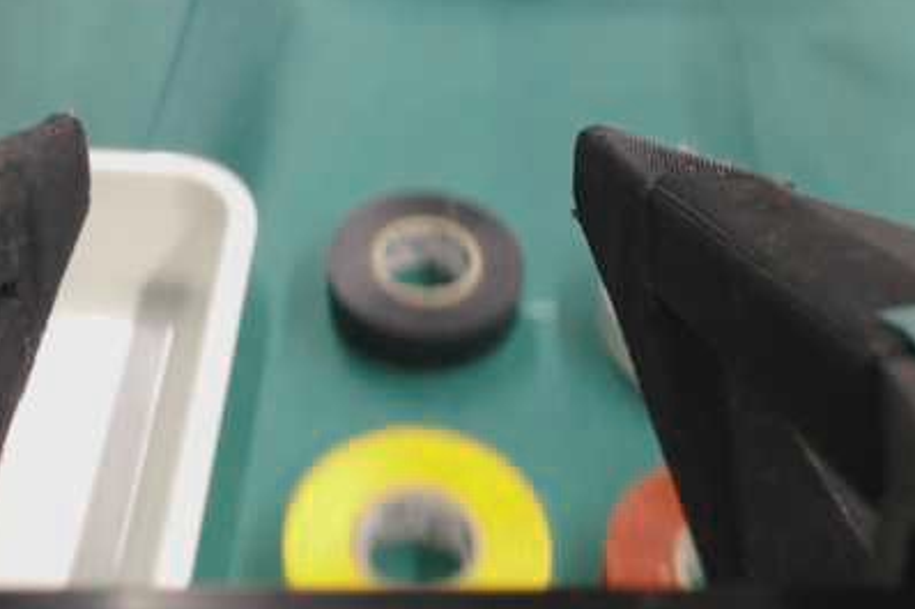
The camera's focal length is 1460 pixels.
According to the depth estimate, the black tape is 0.52m from the camera.
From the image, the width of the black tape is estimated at 0.06m.
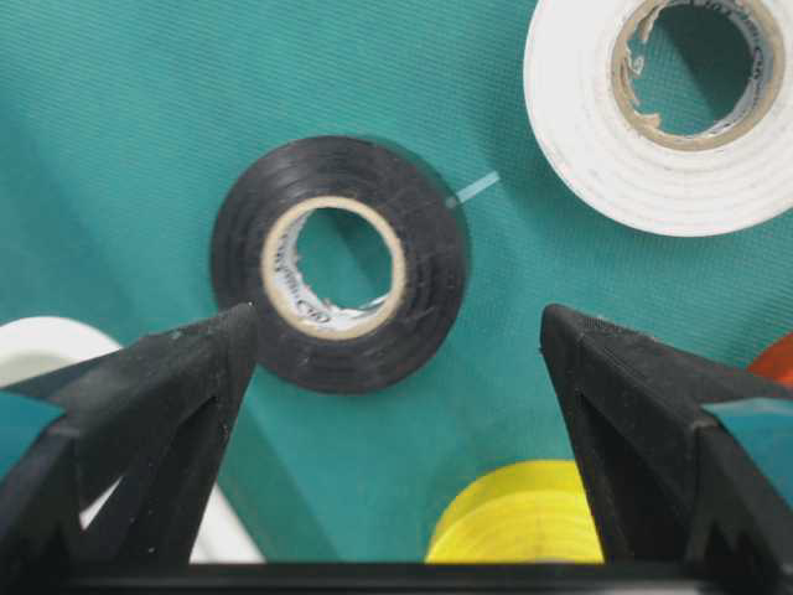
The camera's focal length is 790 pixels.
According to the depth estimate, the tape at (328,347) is 0.21m from the camera.
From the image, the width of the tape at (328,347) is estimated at 0.07m.
